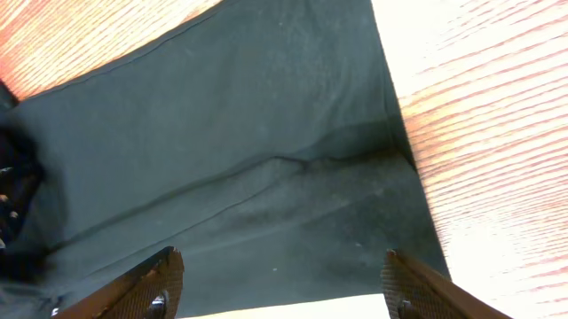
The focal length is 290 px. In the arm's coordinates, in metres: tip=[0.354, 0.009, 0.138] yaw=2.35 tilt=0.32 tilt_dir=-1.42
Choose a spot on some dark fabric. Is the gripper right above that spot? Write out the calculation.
Dark fabric: pixel (224, 143)
Where the gripper would land: (329, 159)
Gap right in the image ~ -0.093 m
Gap up in the image ~ 0.008 m
Image right, in the arm's axes = (cos(yaw), sin(yaw)) = (cos(2.35), sin(2.35)) = (-0.703, 0.711)
Image up, in the arm's axes = (-sin(yaw), cos(yaw)) = (-0.711, -0.703)
Move = gap right * image right + gap up * image up = -0.093 * (-0.703, 0.711) + 0.008 * (-0.711, -0.703) = (0.060, -0.072) m
Target = tip + move = (0.354, 0.009) + (0.060, -0.072) = (0.414, -0.063) m
Distance to move = sqrt(0.060**2 + (-0.072)**2) = 0.094 m
Lined up (within 0.02 m)? 0.094 >= 0.02, so no
